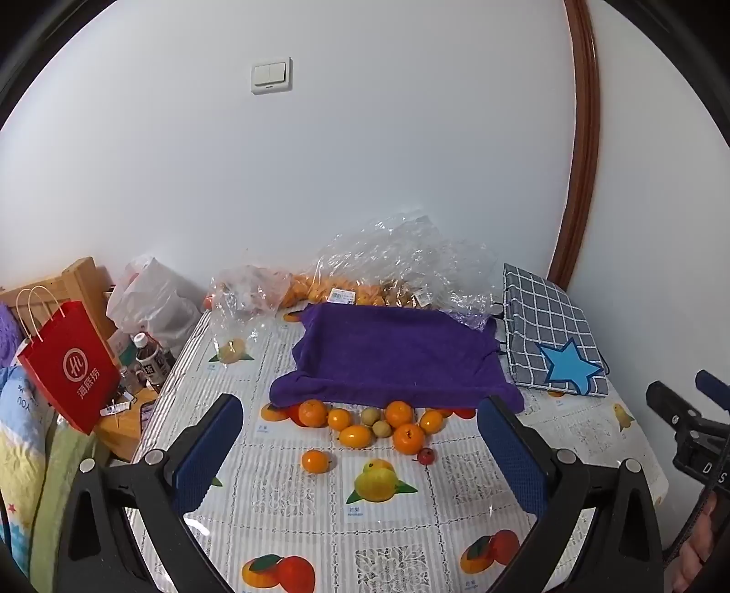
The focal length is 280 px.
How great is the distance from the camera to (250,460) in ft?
1.040

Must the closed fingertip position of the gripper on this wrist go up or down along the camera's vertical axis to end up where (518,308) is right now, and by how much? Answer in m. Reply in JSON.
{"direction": "up", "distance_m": 0.052}

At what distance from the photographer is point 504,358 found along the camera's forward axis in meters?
0.495

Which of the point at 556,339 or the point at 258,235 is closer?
the point at 556,339

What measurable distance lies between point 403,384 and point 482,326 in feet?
0.731

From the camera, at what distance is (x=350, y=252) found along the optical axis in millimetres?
622

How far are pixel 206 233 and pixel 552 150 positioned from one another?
93.5 cm

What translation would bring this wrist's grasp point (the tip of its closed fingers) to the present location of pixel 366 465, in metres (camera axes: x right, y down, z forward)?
(0.008, 0.156, 0.195)

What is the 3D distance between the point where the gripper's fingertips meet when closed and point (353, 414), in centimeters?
28.4

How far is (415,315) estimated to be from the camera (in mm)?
555

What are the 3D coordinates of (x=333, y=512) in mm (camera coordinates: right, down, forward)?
(-31, 228, 268)

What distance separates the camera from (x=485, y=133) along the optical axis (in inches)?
20.09

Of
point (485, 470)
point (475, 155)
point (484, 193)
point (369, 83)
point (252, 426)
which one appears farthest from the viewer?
point (484, 193)

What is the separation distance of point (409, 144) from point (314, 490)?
65.9cm

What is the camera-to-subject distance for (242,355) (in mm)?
481

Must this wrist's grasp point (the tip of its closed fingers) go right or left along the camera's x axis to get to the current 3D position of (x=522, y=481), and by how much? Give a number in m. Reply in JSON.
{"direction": "right", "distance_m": 0.053}

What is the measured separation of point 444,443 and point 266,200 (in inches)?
23.76

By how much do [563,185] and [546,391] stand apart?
0.575m

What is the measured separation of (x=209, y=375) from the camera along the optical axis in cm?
43.3

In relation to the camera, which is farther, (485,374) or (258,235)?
(258,235)

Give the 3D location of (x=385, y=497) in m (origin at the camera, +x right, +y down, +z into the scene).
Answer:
(0.030, 0.217, 0.287)

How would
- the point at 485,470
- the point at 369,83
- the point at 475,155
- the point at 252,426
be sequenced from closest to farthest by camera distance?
the point at 485,470, the point at 252,426, the point at 369,83, the point at 475,155

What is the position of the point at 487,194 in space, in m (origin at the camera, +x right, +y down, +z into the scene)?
(0.314, -0.303, 0.599)

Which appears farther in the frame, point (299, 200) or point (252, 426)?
point (299, 200)

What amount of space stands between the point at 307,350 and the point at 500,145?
0.640m

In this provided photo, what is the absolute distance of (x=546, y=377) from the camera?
0.418 m

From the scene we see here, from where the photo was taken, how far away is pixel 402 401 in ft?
1.303
